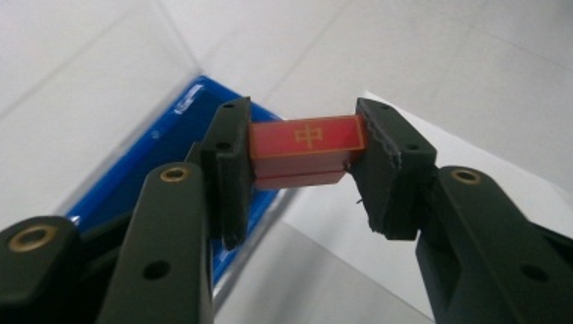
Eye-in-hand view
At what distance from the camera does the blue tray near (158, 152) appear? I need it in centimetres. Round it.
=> 18
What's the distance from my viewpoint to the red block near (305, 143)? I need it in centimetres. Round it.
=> 10
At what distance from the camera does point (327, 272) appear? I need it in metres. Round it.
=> 0.17
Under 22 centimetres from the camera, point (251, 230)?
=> yes
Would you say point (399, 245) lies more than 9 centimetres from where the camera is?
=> yes
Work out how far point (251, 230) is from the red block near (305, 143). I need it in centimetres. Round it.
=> 8
